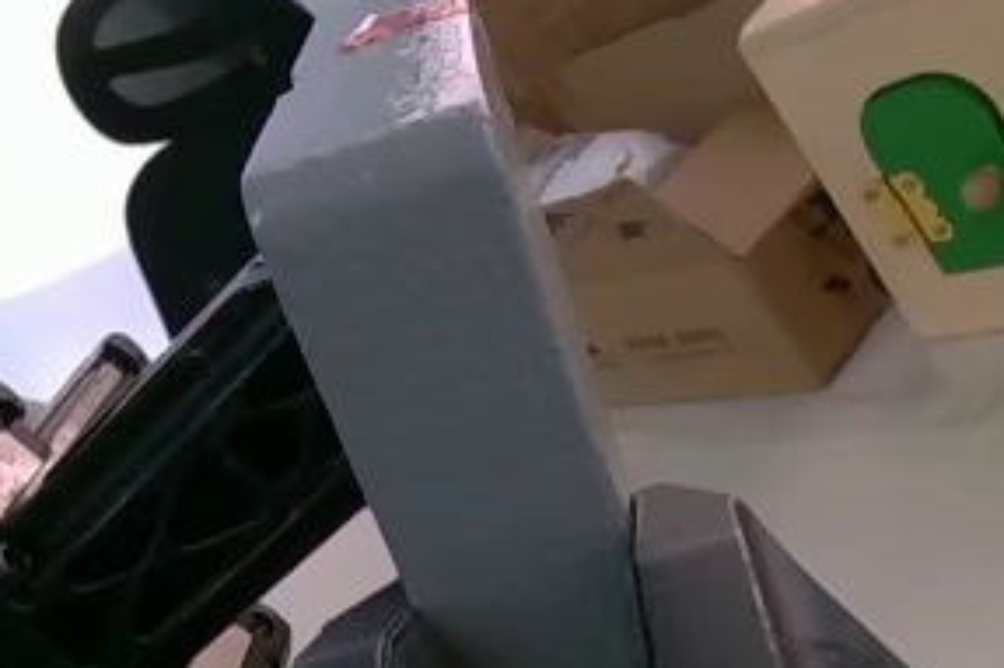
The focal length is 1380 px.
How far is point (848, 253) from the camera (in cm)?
55.0
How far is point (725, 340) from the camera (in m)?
0.534
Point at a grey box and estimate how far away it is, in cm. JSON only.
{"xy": [404, 239], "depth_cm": 8.3}
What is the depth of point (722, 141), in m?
0.550
